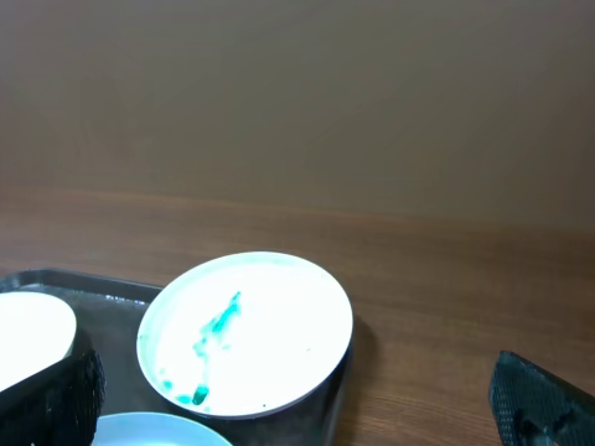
Which has the lower depth value, the spot at (441, 395) or the spot at (480, 93)?
a: the spot at (441, 395) b: the spot at (480, 93)
Answer: a
Out of the spot at (438, 269) and the spot at (19, 356), which one is the farther away?
a: the spot at (438, 269) b: the spot at (19, 356)
Answer: a
The spot at (260, 35) to the spot at (438, 269), how far?
a: 0.387 m b: 0.196 m c: 0.763 m d: 1.504 m
Answer: a
Calculate the distance from the spot at (480, 93) to the spot at (170, 249).
a: 0.710 m b: 0.287 m c: 0.182 m d: 0.451 m
Answer: d
I want to know how far the spot at (523, 98) is from the camera.
a: 0.826 m b: 0.505 m c: 1.353 m
Answer: b
